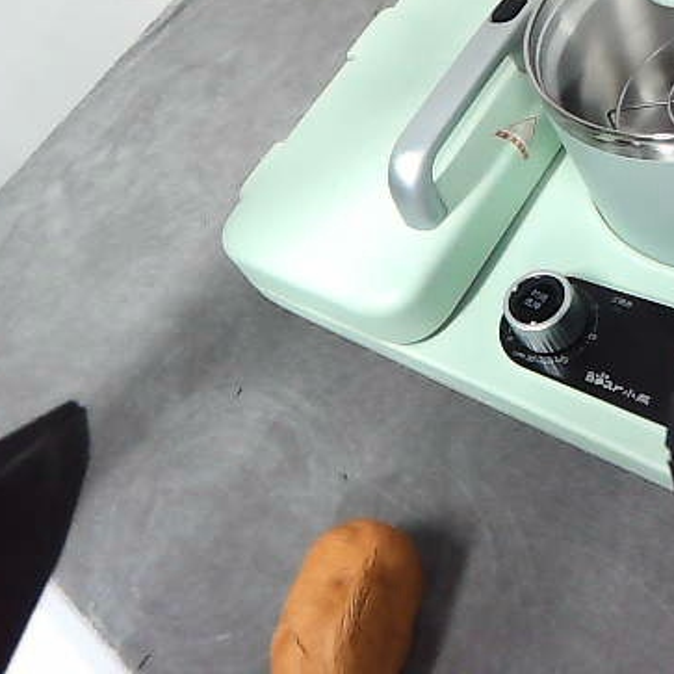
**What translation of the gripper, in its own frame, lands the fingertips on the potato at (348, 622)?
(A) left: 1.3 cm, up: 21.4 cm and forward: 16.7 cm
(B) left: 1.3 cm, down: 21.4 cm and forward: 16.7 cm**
(B) left: 1.3 cm, down: 21.4 cm and forward: 16.7 cm

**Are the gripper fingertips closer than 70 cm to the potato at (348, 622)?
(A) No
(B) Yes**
(B) Yes

